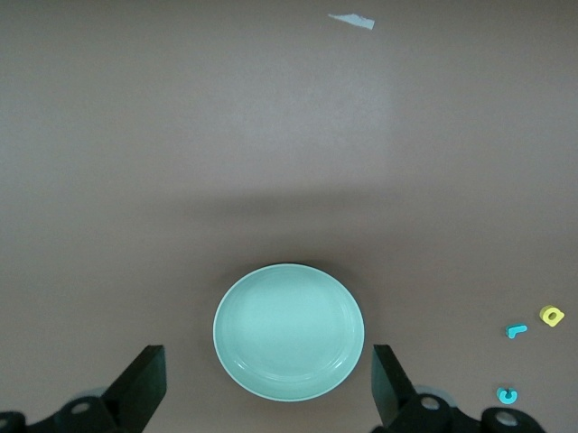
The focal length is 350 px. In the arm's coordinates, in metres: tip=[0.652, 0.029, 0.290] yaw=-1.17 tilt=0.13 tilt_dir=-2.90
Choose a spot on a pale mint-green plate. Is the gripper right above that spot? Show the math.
Pale mint-green plate: at (287, 327)
Spot straight below the gripper: (288, 218)
Offset right in the image ≈ -0.004 m
Offset up in the image ≈ -0.149 m
Image right, in the arm's axes = (cos(yaw), sin(yaw)) = (cos(-1.17), sin(-1.17)) = (0.390, -0.921)
Image up, in the arm's axes = (-sin(yaw), cos(yaw)) = (0.921, 0.390)
Move = offset right * image right + offset up * image up = -0.004 * (0.390, -0.921) + (-0.149) * (0.921, 0.390) = (-0.139, -0.054) m
Target = tip + move = (0.652, 0.029) + (-0.139, -0.054) = (0.513, -0.025) m
Length of the move = sqrt((-0.139)^2 + (-0.054)^2) = 0.149 m
Lined up (within 0.02 m)? 0.149 >= 0.02, so no
